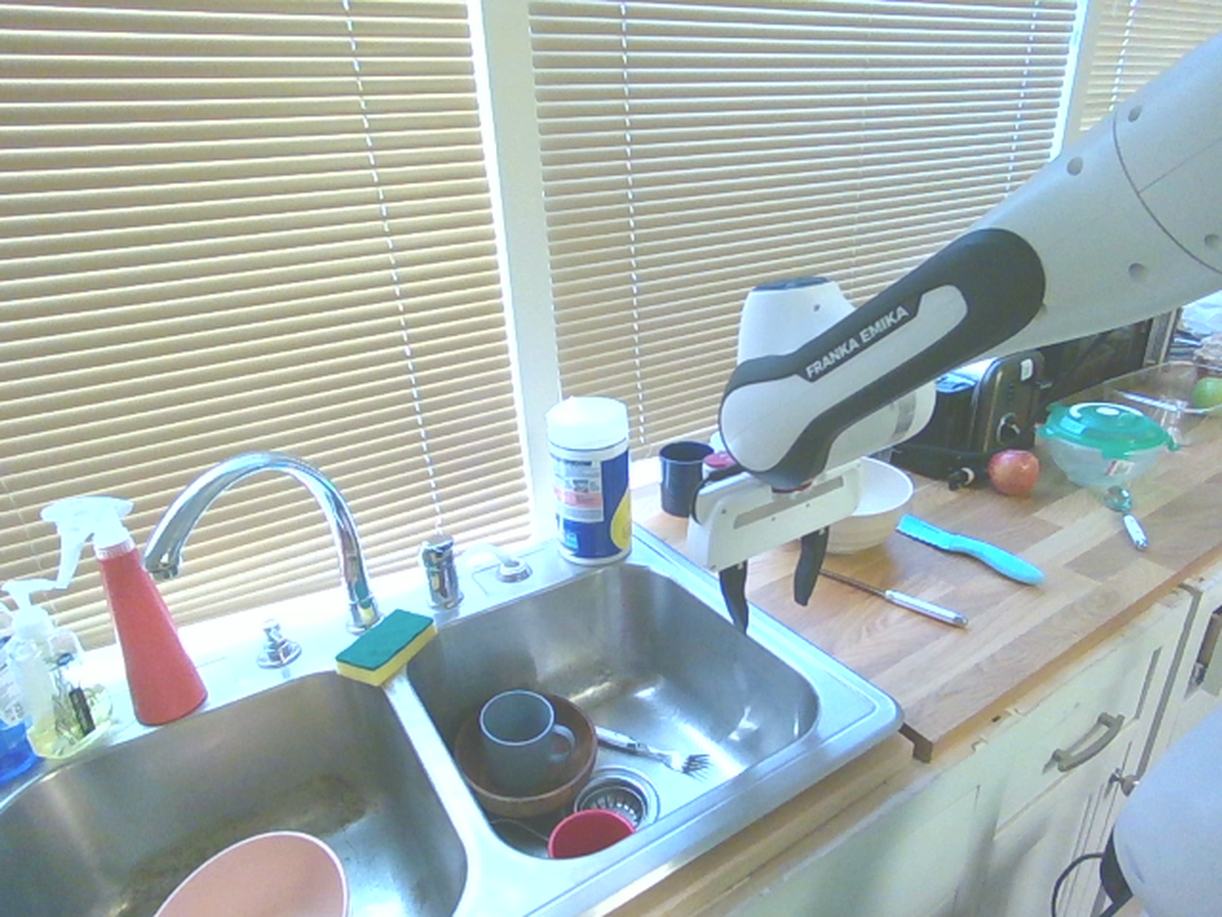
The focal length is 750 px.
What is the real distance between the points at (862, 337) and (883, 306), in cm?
2.3
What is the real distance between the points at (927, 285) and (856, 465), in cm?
33.2
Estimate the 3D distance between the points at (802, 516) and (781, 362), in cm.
25.5
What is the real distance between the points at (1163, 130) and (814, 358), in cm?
21.0
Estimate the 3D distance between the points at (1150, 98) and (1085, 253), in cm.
7.5
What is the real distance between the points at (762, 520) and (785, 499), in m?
0.03
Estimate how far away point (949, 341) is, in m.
0.43
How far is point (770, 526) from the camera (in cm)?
71.8
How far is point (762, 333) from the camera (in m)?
0.63
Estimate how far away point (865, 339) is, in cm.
46.6
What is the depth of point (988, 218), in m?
0.42
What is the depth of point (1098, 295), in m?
0.39
